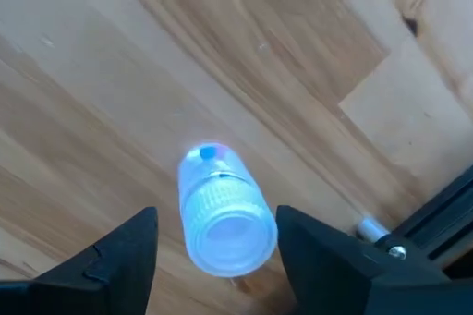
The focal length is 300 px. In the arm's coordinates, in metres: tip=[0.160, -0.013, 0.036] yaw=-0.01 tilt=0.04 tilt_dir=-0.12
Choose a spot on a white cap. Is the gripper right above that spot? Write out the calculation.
White cap: pixel (226, 230)
Going straight down, the gripper lands at: (221, 218)
Error right in the image ≈ 0.001 m
Error up in the image ≈ 0.000 m
Image right, in the arm's axes = (cos(yaw), sin(yaw)) = (cos(-0.01), sin(-0.01)) = (1.000, -0.010)
Image up, in the arm's axes = (-sin(yaw), cos(yaw)) = (0.010, 1.000)
Move = error right × image right + error up × image up = 0.001 × (1.000, -0.010) + 0.000 × (0.010, 1.000) = (0.001, 0.000) m
Goal = tip + move = (0.160, -0.013) + (0.001, 0.000) = (0.161, -0.013) m
Length of the move = √(0.001² + 0.000²) = 0.001 m
Lined up (within 0.02 m)? 0.001 < 0.02, so yes
